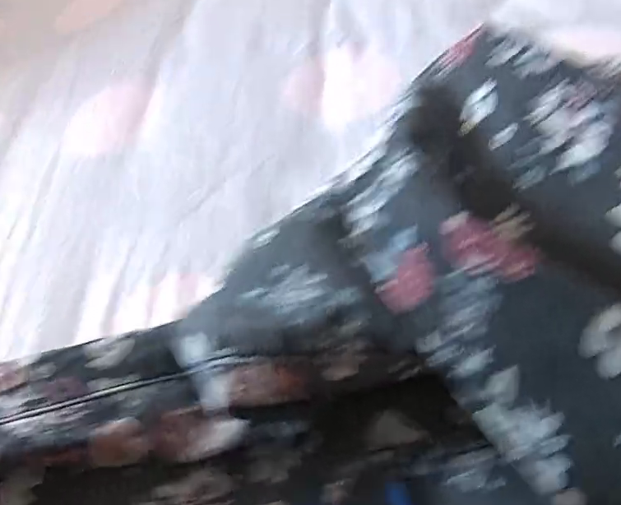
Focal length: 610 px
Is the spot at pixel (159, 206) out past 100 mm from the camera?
Yes
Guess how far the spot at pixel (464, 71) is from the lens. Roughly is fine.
221 mm
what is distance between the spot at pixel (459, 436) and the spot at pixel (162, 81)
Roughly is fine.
300 mm
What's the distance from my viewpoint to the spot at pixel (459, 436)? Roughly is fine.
202 mm
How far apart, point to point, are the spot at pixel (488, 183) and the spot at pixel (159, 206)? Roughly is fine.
190 mm
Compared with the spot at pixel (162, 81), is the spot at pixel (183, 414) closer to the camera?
Yes
